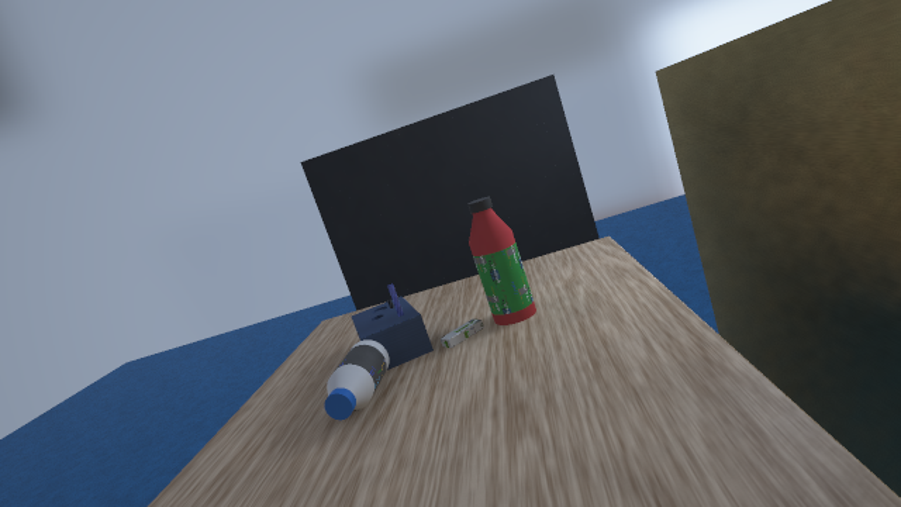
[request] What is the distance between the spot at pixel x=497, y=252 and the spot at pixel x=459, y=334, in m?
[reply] 0.12
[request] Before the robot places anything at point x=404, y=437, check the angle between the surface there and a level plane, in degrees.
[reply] 0
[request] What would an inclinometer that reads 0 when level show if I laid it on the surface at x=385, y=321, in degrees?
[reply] 0
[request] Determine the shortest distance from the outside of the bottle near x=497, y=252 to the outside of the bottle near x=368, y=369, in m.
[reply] 0.15
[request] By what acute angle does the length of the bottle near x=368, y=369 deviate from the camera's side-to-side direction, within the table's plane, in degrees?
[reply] 83
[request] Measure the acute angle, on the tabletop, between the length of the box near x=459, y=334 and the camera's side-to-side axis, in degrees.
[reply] 39
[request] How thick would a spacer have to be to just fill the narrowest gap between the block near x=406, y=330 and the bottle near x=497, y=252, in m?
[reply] 0.09
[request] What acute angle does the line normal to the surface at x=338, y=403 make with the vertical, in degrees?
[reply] 89
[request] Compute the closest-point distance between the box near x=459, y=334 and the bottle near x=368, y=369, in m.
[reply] 0.07
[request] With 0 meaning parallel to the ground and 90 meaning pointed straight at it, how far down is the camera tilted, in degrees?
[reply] 11
